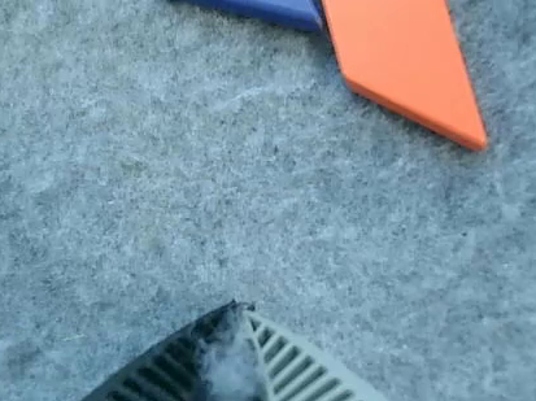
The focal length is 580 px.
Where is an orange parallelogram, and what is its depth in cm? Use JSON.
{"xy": [386, 7], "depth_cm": 12.8}
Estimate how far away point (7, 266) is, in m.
0.161
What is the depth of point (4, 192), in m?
0.163
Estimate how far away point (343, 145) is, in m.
0.138
